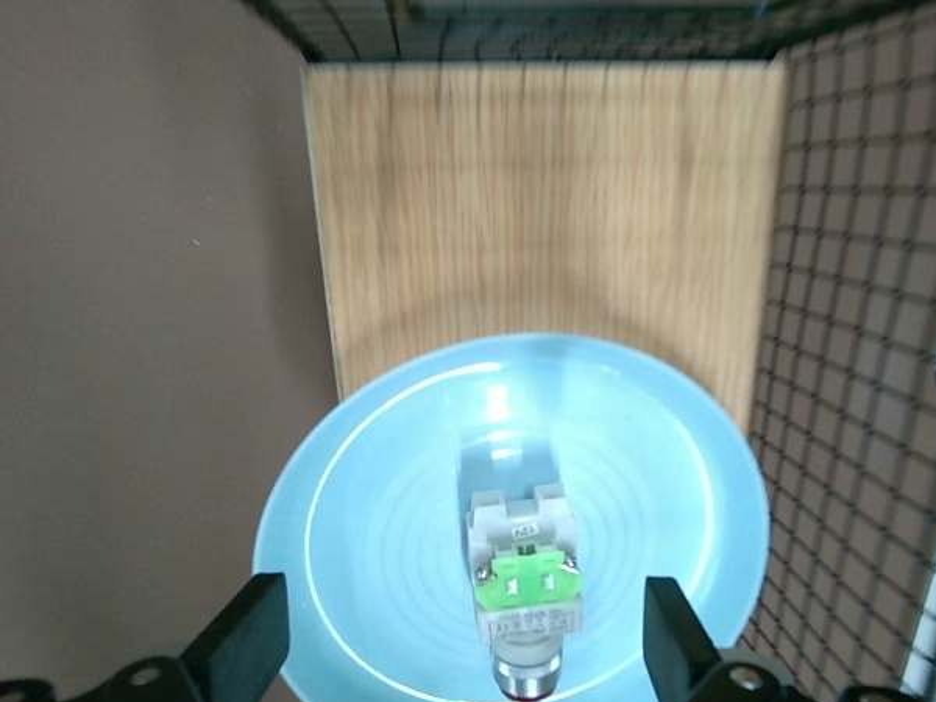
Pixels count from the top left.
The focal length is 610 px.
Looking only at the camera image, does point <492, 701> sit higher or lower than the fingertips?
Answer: In the camera image, point <492, 701> appears lower than the fingertips.
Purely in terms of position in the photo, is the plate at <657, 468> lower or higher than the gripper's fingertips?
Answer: In the photo, the plate at <657, 468> appears higher than the gripper's fingertips.
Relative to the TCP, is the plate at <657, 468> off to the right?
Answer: Yes
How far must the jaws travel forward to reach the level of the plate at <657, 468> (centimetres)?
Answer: The remaining forward travel before the fingers are even with the plate at <657, 468> is 5.7 cm.
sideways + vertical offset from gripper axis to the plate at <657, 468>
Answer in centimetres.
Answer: Aligning the claw with the plate at <657, 468> in the gripper's frame takes 6.6 cm right and 2.6 cm up.
